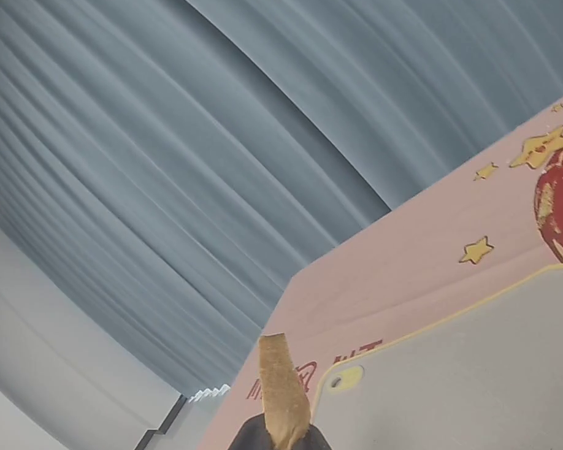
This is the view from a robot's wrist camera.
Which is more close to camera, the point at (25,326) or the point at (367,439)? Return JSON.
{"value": "point at (367,439)"}

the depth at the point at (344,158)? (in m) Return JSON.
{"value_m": 1.04}

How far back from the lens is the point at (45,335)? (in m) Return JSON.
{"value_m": 2.63}

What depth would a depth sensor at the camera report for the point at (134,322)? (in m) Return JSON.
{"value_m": 2.45}

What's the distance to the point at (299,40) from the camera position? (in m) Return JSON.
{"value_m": 0.91}

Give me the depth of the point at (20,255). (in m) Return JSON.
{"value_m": 2.80}

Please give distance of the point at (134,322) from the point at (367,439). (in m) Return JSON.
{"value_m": 2.68}

